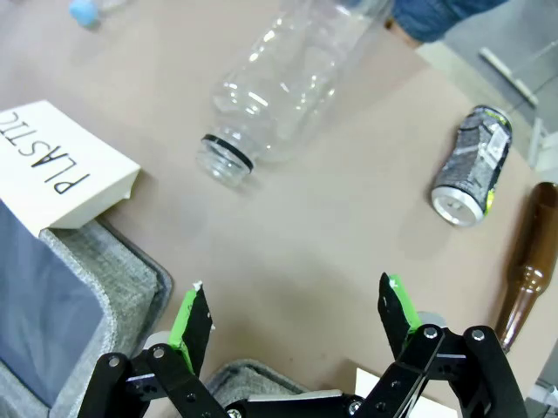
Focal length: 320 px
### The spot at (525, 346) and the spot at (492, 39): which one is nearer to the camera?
spot at (525, 346)

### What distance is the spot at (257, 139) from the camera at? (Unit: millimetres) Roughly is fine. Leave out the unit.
231

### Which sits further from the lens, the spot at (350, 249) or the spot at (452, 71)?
spot at (452, 71)

